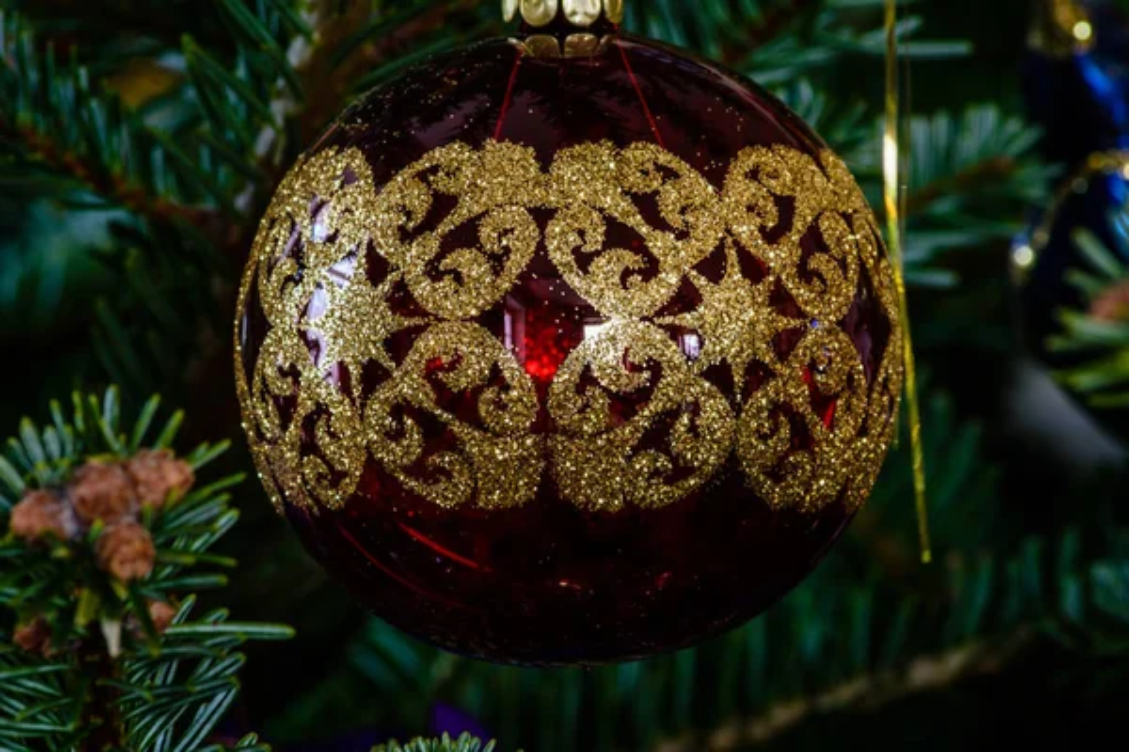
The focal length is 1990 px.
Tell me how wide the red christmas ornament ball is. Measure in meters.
0.080 m

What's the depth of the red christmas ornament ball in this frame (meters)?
0.233 m

